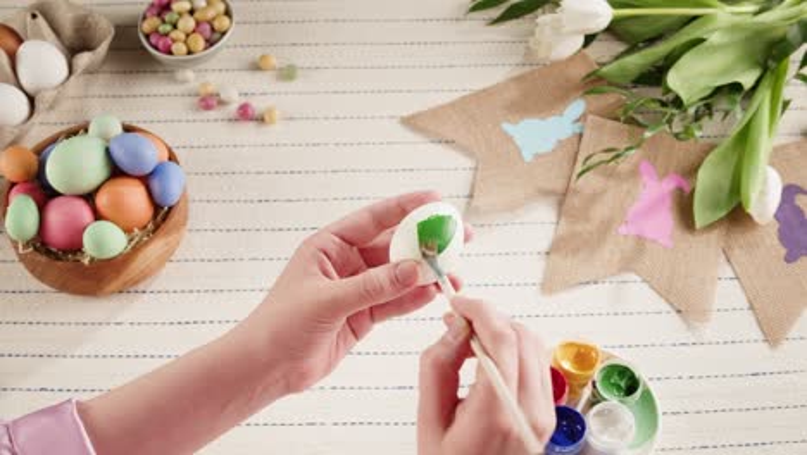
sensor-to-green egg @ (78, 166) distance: 101 cm
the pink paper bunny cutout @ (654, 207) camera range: 111 cm
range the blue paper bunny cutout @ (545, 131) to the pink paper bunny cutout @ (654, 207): 12 cm
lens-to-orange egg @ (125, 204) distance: 101 cm
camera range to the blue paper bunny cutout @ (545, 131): 116 cm
